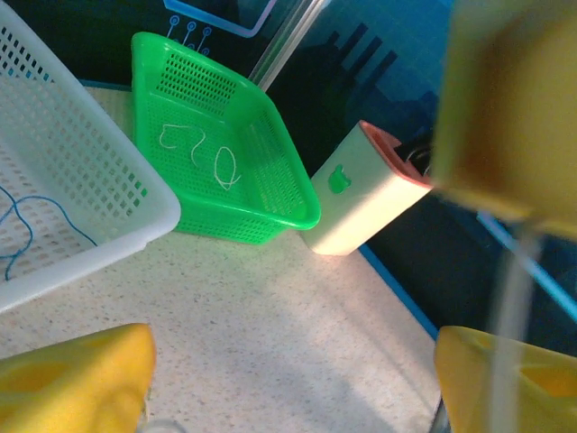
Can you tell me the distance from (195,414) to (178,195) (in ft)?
0.69

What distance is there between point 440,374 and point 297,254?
1.599 feet

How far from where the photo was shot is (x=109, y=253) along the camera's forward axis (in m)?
0.26

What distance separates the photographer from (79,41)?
51.1 centimetres

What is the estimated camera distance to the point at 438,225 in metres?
0.67

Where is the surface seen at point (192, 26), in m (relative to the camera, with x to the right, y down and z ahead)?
(-0.170, -0.335, 0.615)

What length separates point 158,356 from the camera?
336 mm

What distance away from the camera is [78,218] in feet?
1.19

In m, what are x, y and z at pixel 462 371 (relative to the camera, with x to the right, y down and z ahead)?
(0.040, 0.036, 0.080)

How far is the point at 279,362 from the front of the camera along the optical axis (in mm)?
417

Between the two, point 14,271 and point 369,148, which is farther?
point 369,148

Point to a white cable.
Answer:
(225, 170)

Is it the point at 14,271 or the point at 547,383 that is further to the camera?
the point at 14,271

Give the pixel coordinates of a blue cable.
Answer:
(31, 233)

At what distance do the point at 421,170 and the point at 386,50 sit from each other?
268 mm

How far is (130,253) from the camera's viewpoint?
0.889ft

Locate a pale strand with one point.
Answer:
(508,307)

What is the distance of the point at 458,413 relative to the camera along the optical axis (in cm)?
8.2

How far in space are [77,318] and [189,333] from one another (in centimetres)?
10.7

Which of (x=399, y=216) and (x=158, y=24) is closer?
(x=158, y=24)
